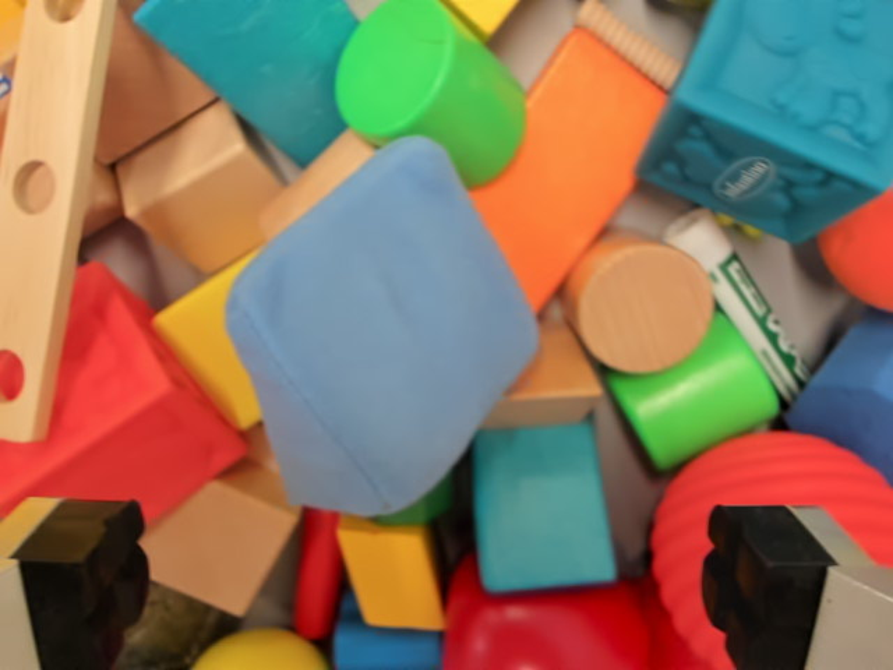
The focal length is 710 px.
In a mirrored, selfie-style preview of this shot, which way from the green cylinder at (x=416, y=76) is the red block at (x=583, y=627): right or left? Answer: Left
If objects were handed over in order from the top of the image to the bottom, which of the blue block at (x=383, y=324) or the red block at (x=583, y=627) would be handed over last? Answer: The red block
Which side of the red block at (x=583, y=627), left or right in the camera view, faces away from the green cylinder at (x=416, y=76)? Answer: Right
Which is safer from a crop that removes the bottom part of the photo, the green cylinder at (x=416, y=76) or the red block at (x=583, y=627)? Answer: The green cylinder
